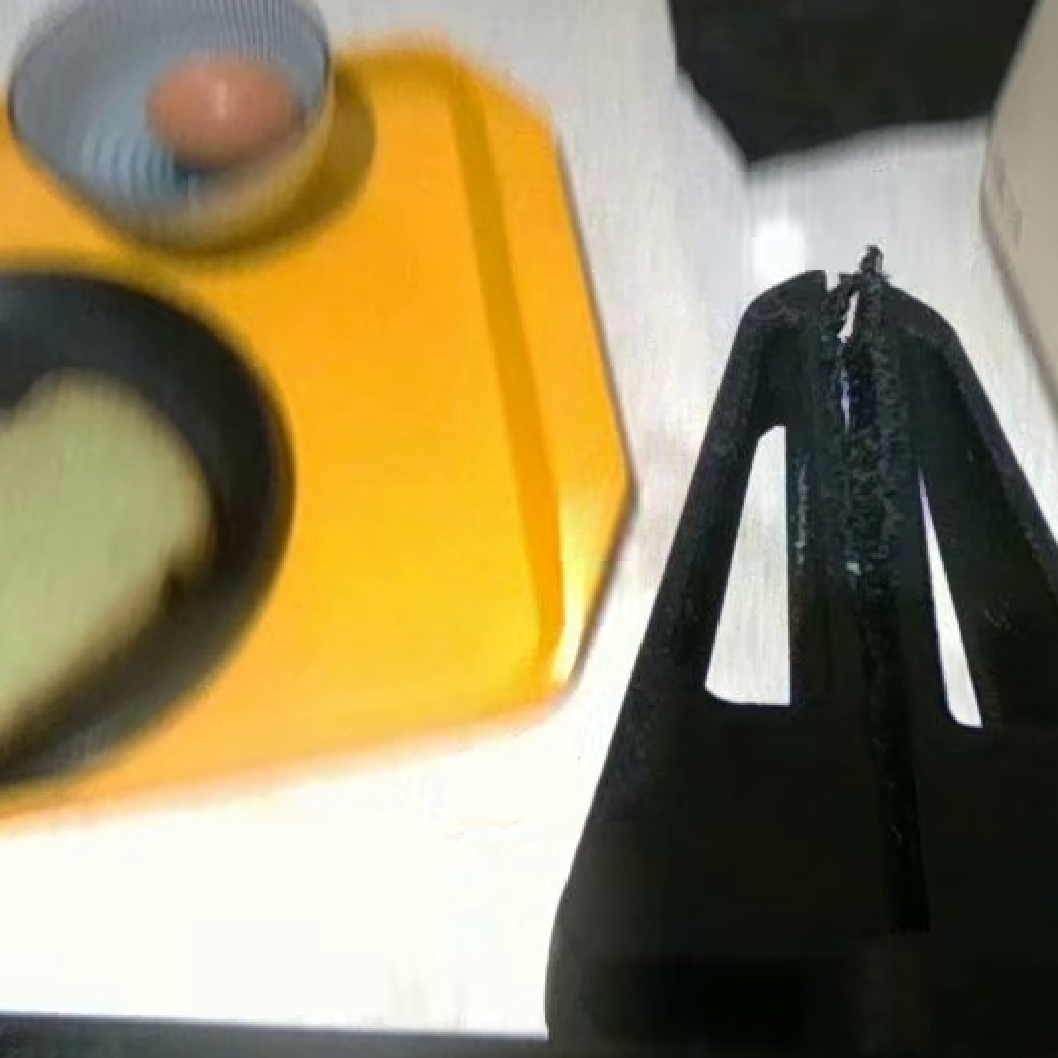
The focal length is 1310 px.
(1) Give me the width of the brown egg at pixel (225, 112), please. (Unit: centimeters) A rough figure will do.
Solution: Around 5 cm
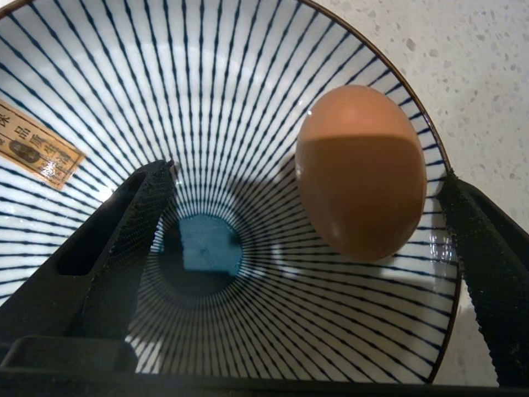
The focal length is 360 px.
(2) Give me the width of the egg at pixel (360, 160), please. (Unit: centimeters) A rough figure will do.
Solution: Around 4 cm
